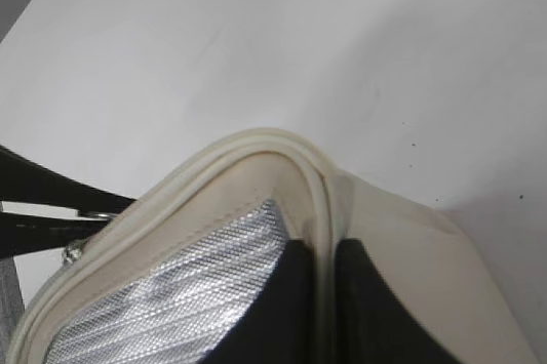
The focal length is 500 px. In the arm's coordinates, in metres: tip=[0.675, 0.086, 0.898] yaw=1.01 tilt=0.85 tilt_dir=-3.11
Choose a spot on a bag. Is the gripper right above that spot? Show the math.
Bag: pixel (270, 297)
Where the gripper would land: (468, 290)
Gap right in the image: about 0.007 m (measured in the arm's xy plane; from this camera angle, the point appears left of the landing spot)
Gap up in the image: about -0.004 m
Image right, in the arm's axes = (cos(yaw), sin(yaw)) = (cos(1.01), sin(1.01)) = (0.532, 0.847)
Image up, in the arm's axes = (-sin(yaw), cos(yaw)) = (-0.847, 0.532)
Move = gap right * image right + gap up * image up = 0.007 * (0.532, 0.847) + (-0.004) * (-0.847, 0.532) = (0.007, 0.004) m
New position = tip + move = (0.675, 0.086) + (0.007, 0.004) = (0.682, 0.090) m
Length of the move = sqrt(0.007^2 + 0.004^2) = 0.008 m
Lined up (within 0.02 m)? 0.008 < 0.02, so yes
